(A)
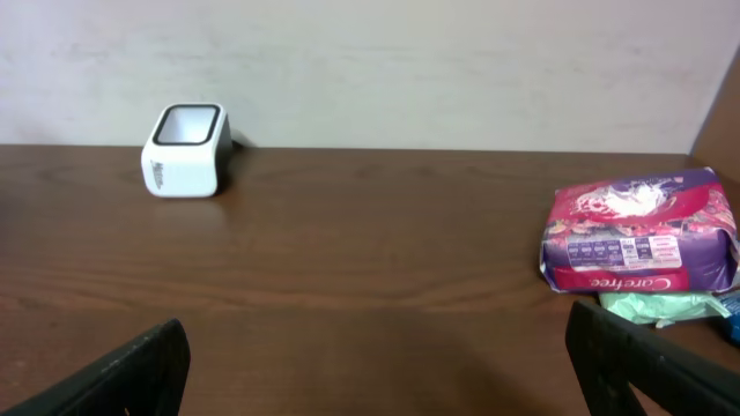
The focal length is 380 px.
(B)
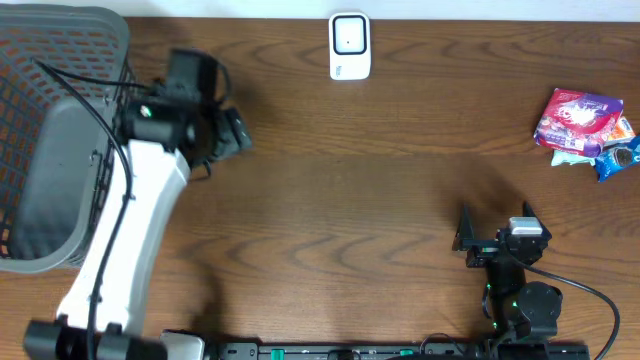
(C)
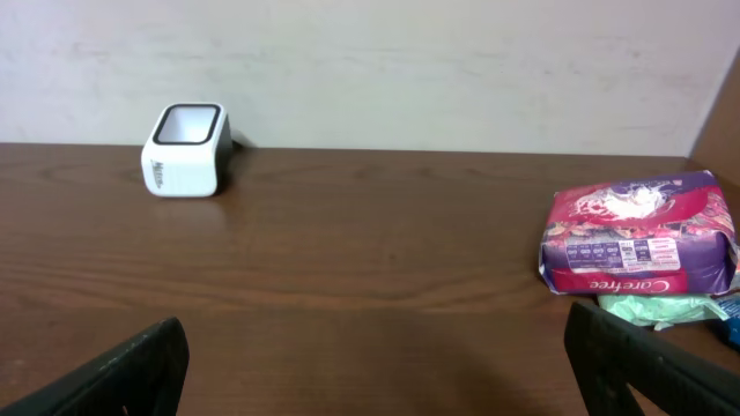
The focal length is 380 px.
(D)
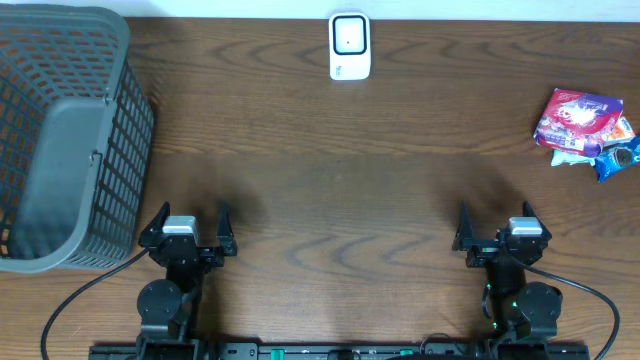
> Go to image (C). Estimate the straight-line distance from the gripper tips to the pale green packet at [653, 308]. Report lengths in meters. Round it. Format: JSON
{"estimate_m": 0.31}
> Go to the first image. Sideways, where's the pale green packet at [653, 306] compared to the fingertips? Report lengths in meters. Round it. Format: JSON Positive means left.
{"left_m": -0.23}
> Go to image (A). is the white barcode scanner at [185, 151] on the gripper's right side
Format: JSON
{"estimate": false}
